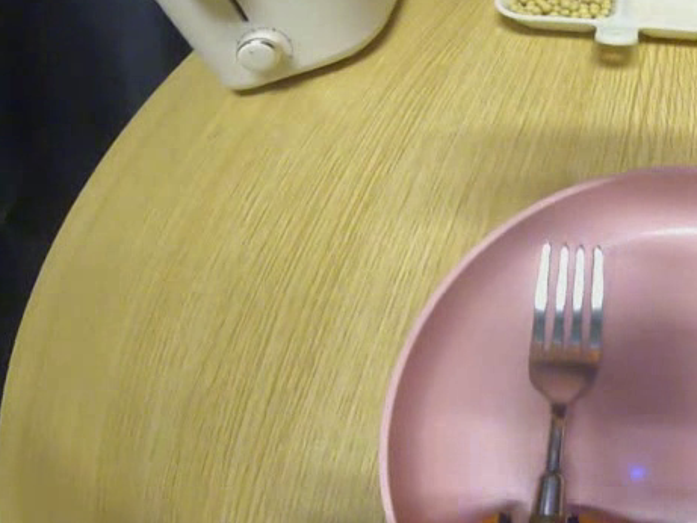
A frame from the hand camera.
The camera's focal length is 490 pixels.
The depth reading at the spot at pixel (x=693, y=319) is fourteen centimetres.
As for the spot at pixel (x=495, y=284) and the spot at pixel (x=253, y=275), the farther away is the spot at pixel (x=253, y=275).
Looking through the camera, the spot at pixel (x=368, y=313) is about twenty-one centimetres away.
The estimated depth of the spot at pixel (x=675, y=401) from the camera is thirteen centimetres.
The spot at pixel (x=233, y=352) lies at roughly twenty-four centimetres from the camera.
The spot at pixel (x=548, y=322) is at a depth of sixteen centimetres.
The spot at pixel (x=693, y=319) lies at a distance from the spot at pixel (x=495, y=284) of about seven centimetres.
